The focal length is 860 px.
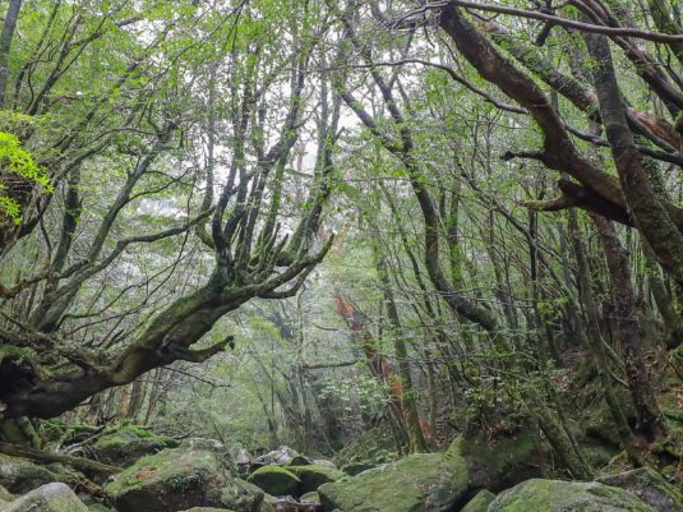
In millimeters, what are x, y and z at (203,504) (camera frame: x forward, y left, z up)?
(10997, 1809, -3253)

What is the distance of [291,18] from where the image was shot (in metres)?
10.3

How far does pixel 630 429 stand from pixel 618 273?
2.07 meters

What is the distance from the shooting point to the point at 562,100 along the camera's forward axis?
13222mm

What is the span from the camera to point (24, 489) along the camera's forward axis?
1057cm

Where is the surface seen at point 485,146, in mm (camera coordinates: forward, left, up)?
(12351, -2043, 1557)

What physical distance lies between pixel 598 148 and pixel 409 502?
560cm

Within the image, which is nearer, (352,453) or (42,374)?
(42,374)

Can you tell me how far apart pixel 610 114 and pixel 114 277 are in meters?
15.8

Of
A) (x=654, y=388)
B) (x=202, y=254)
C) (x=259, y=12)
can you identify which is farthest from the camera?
(x=202, y=254)

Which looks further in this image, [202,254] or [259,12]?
[202,254]

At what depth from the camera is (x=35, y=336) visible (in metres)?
12.4

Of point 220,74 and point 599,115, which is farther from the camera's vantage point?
point 220,74

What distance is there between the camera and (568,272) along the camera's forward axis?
39.7 ft

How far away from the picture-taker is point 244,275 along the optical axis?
13029 millimetres

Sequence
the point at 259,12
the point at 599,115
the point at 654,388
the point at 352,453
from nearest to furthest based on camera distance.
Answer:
the point at 599,115, the point at 259,12, the point at 654,388, the point at 352,453

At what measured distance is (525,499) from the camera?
27.2 feet

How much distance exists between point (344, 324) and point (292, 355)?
4069mm

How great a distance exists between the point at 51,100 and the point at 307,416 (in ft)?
61.6

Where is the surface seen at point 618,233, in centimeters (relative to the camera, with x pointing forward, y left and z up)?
(1261, -401, 32)

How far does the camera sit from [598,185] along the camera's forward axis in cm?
771

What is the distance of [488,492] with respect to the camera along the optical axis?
12377mm

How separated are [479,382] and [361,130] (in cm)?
429
